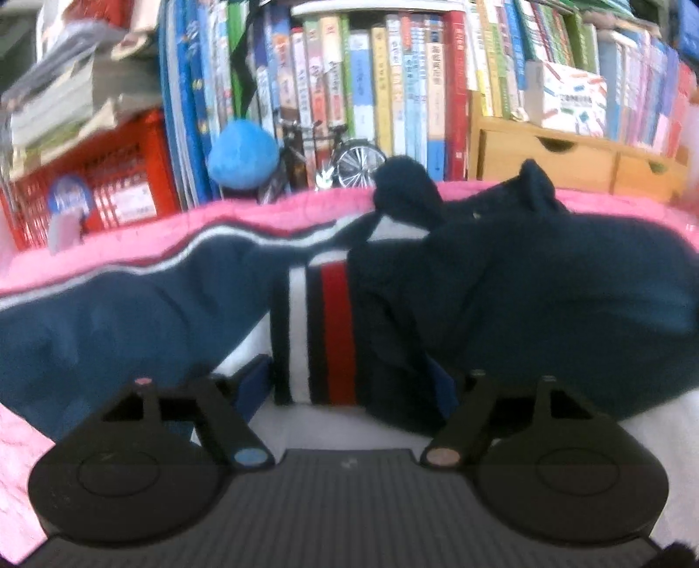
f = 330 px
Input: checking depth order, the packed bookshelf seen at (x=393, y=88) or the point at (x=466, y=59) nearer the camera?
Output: The point at (x=466, y=59)
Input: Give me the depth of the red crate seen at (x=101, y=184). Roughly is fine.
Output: 31 cm
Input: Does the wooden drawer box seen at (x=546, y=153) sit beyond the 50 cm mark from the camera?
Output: No
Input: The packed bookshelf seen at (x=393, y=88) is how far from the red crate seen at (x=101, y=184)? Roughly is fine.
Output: 38 cm
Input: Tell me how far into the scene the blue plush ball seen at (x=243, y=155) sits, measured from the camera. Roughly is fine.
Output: 29 cm
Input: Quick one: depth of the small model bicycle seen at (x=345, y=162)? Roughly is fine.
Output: 36 cm
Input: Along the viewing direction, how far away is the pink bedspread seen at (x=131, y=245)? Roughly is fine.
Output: 29 cm
